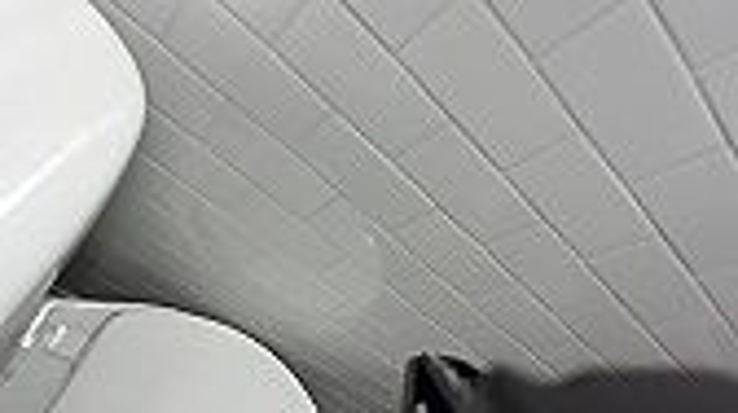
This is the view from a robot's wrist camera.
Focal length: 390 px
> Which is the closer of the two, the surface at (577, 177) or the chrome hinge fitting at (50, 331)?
surface at (577, 177)
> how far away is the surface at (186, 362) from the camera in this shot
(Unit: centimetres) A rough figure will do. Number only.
60
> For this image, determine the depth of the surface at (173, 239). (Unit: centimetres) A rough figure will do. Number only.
56
